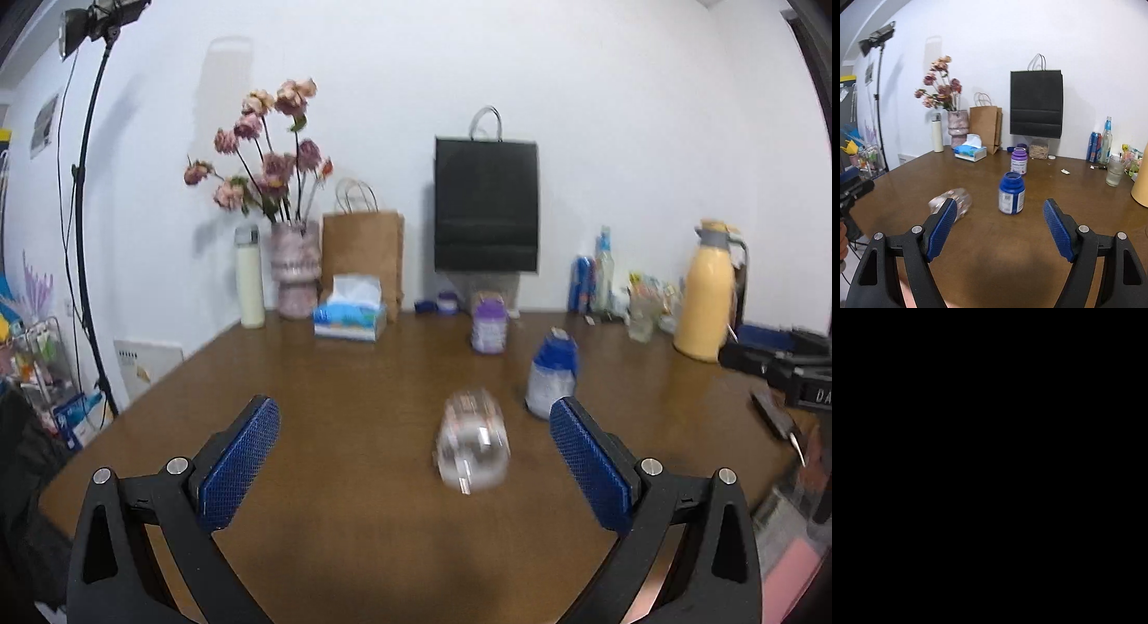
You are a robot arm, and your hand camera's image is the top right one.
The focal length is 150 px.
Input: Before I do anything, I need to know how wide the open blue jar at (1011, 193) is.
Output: The open blue jar at (1011, 193) has a width of 0.061 meters.
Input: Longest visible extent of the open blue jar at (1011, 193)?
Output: End to end, the open blue jar at (1011, 193) spans about 0.108 meters.
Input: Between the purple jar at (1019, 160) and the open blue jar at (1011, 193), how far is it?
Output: Measured in 3D, the distance from the open blue jar at (1011, 193) to the purple jar at (1019, 160) is 0.221 meters.
